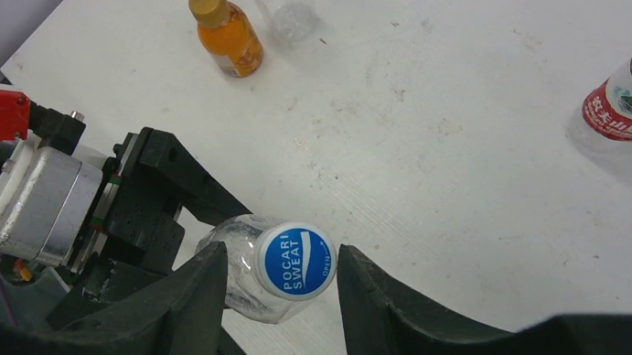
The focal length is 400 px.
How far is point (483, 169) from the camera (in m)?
0.444
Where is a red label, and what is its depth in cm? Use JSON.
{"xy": [613, 125], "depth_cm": 36.1}
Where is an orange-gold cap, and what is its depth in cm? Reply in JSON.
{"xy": [209, 8], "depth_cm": 42.3}
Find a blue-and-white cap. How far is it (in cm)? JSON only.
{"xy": [295, 252], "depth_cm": 14.5}
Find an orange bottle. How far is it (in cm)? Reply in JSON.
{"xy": [225, 32], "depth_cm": 45.2}
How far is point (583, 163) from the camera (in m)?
0.423
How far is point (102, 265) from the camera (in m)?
0.193
